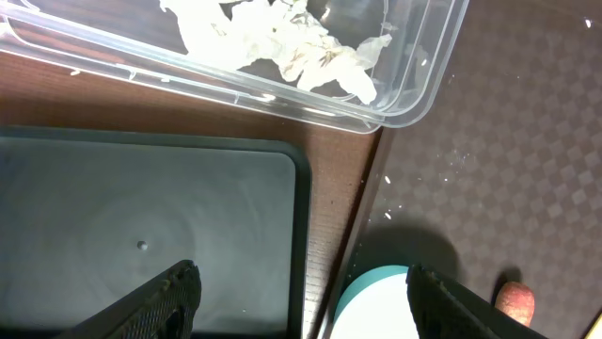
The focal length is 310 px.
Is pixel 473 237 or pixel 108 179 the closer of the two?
pixel 108 179

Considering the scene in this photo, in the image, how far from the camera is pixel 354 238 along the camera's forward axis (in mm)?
263

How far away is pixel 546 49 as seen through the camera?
0.262 metres

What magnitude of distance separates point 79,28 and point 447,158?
32.0 centimetres

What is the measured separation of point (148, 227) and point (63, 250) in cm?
7.2

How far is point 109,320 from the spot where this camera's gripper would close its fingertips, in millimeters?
52

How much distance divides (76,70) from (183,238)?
0.161 metres

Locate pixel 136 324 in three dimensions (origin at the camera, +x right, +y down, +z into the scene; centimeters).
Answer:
(-3.5, 3.2, 6.4)

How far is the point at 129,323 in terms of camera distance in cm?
6.1

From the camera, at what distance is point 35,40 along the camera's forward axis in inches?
9.41

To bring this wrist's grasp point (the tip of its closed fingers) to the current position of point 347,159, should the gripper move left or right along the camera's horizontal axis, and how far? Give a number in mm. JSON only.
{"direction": "right", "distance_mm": 39}

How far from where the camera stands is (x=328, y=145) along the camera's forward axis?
0.259 metres

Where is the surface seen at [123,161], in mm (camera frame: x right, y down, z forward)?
(-147, -7, 248)

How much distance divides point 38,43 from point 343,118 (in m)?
0.250

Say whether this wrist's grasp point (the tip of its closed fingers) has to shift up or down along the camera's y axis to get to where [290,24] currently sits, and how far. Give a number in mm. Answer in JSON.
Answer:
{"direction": "up", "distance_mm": 130}

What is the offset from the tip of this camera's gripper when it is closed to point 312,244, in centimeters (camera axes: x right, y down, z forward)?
(0.9, 3.0, 16.9)

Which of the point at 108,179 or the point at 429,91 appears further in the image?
the point at 108,179

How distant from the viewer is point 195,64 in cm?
24.3

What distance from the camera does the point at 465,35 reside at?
0.257 metres

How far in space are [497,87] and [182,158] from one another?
274 mm

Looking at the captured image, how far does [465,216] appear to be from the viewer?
0.881 feet

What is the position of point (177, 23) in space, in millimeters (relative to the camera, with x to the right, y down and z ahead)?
(-101, -118, 243)

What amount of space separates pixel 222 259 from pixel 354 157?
14.1 centimetres

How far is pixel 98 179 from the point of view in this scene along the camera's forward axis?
24.8 cm
